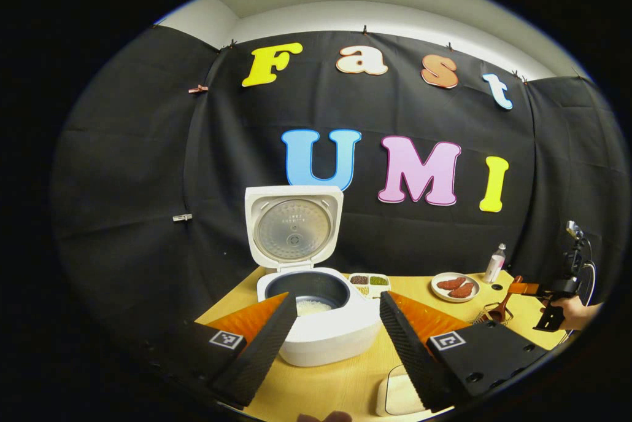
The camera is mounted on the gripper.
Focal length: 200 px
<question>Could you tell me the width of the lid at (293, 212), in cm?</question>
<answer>23.8 cm wide.</answer>
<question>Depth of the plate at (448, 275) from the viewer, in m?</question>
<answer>Estimated at 0.701 m.</answer>
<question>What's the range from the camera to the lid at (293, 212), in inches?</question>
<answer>Looks like 18.1 in.</answer>
